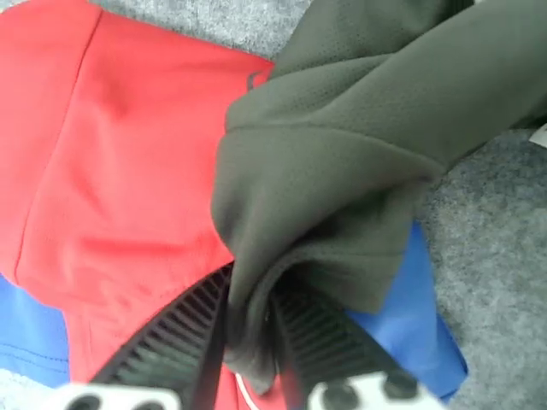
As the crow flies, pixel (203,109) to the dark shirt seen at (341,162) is 6.8 cm.
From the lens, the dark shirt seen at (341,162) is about 9.6 cm away.
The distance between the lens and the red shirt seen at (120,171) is 14.4 cm.
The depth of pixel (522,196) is 17.8 cm.
